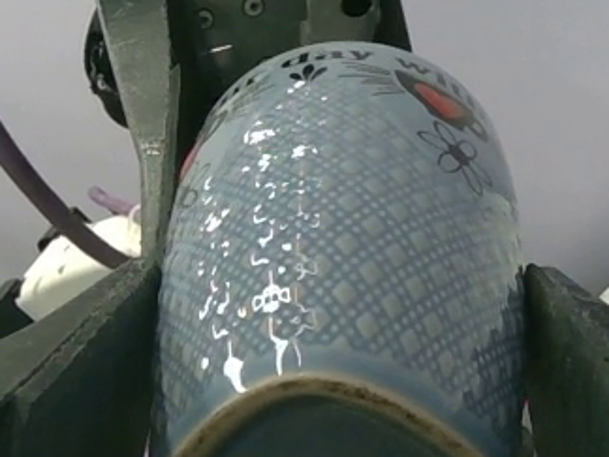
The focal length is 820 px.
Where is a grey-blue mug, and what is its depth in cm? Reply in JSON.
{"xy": [333, 442], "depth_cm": 10.3}
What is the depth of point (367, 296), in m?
0.11
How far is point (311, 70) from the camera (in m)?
0.15
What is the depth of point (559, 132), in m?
0.76
